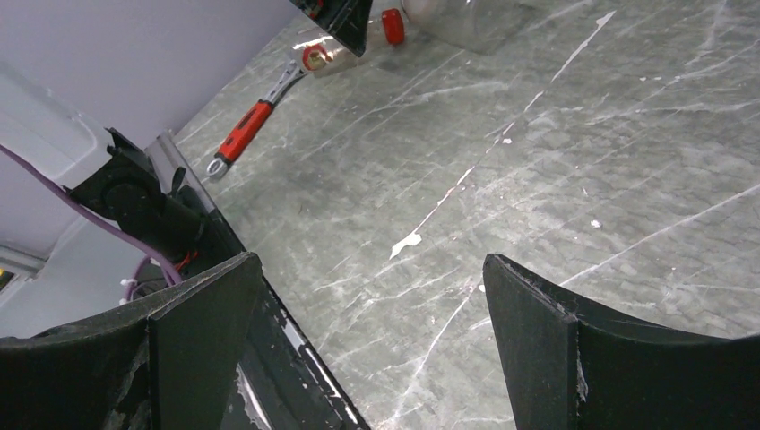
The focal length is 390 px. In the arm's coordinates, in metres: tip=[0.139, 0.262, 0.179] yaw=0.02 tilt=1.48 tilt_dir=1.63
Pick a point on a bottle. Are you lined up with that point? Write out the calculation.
Bottle: pixel (323, 57)
Spot straight below the gripper: (484, 361)
Offset right in the image ≈ -0.151 m
Offset up in the image ≈ 0.395 m
Image right, in the arm's axes = (cos(yaw), sin(yaw)) = (cos(0.02), sin(0.02)) = (1.000, 0.020)
Image up, in the arm's axes = (-sin(yaw), cos(yaw)) = (-0.020, 1.000)
Move = offset right × image right + offset up × image up = -0.151 × (1.000, 0.020) + 0.395 × (-0.020, 1.000) = (-0.159, 0.392) m
New position = tip + move = (0.139, 0.262) + (-0.159, 0.392) = (-0.020, 0.654) m
Length of the move = √((-0.159)² + 0.392²) = 0.423 m
Lined up (within 0.02 m)? 0.423 ≥ 0.02, so no
